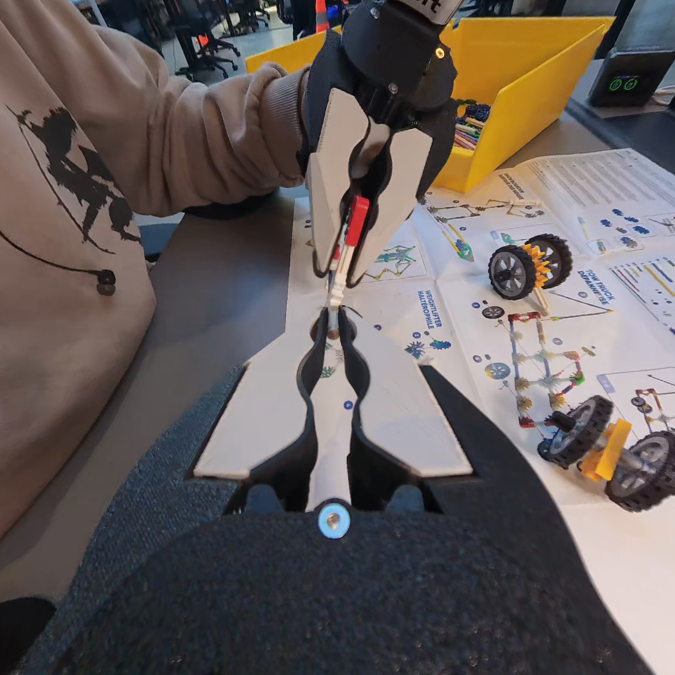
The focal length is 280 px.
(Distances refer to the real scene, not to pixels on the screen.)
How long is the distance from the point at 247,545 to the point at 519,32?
0.664 metres

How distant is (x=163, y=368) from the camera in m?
0.247

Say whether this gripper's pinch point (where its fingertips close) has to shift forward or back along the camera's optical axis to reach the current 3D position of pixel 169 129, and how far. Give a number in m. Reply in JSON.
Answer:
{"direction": "forward", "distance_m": 0.142}

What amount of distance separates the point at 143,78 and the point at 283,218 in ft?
0.587

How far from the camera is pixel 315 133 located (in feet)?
0.504

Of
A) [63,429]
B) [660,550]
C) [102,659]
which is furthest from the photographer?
[63,429]

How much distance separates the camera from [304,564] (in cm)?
4.6

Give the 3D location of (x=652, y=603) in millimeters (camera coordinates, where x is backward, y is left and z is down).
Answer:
(-133, -148, 125)

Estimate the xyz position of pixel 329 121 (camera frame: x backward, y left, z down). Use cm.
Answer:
(-15.6, 0.4, -11.9)

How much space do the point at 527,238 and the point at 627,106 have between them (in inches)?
15.09

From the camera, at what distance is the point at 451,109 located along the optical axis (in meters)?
0.176

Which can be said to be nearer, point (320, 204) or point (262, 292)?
point (320, 204)

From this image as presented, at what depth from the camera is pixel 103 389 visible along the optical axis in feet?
0.754

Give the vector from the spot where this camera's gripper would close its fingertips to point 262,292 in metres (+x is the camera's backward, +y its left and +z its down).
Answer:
(-0.136, 0.076, -0.032)

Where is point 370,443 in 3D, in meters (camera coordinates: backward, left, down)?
(-0.070, -0.008, 0.026)

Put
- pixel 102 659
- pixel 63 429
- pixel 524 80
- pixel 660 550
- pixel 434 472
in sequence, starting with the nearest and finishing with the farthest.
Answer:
pixel 102 659, pixel 434 472, pixel 660 550, pixel 63 429, pixel 524 80

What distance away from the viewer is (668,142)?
360 mm

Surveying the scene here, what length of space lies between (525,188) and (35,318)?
0.484 m

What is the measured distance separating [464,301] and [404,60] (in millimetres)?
172

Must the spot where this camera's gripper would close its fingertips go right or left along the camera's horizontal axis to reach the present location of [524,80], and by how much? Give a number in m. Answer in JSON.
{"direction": "right", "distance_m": 0.179}

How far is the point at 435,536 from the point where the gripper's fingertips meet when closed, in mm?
115

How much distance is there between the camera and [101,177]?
10.37 inches

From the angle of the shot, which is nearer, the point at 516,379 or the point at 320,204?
the point at 320,204

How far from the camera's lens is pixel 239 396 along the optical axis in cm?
8.3

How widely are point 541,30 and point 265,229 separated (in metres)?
0.479

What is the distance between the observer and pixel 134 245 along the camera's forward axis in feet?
0.933

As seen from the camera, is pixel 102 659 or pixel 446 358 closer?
pixel 102 659
